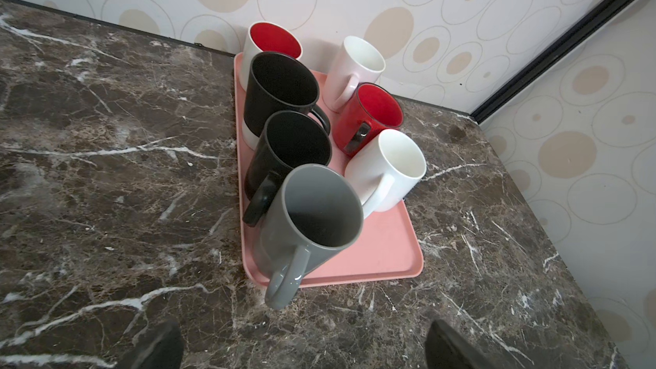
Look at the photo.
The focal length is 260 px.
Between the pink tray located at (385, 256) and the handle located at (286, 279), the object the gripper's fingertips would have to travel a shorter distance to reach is the handle.
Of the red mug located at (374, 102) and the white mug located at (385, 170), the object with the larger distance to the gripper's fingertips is the red mug.
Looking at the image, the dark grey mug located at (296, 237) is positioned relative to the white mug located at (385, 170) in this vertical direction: down.
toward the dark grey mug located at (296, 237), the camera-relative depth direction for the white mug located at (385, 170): closer
